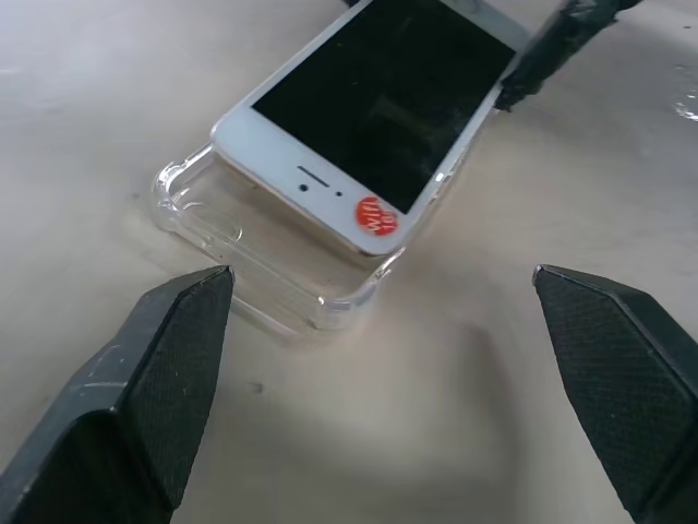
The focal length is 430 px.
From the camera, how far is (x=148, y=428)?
0.198 ft

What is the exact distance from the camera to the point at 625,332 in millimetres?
69

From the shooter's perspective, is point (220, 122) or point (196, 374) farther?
point (220, 122)

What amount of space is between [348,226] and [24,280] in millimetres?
74

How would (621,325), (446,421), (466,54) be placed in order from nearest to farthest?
(621,325)
(446,421)
(466,54)

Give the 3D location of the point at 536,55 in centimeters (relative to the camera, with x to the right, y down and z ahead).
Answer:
(5.9, -6.6, 13.4)

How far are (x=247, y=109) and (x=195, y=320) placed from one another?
0.07 m

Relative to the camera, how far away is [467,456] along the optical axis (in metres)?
0.10

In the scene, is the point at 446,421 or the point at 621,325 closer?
the point at 621,325

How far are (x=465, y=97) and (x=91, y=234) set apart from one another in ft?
0.38

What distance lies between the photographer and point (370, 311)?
4.36 inches

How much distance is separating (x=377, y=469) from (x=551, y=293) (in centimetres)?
5.4

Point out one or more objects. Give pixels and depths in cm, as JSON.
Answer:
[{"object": "red sticker", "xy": [375, 216], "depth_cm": 11.1}, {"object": "case", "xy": [278, 268], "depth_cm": 11.0}]

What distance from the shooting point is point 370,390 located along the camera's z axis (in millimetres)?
101

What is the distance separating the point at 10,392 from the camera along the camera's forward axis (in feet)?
0.27

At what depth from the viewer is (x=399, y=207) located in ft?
0.37

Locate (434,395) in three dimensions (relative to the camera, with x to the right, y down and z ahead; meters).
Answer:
(0.020, 0.032, 0.102)

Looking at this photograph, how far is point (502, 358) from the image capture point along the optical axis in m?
0.11
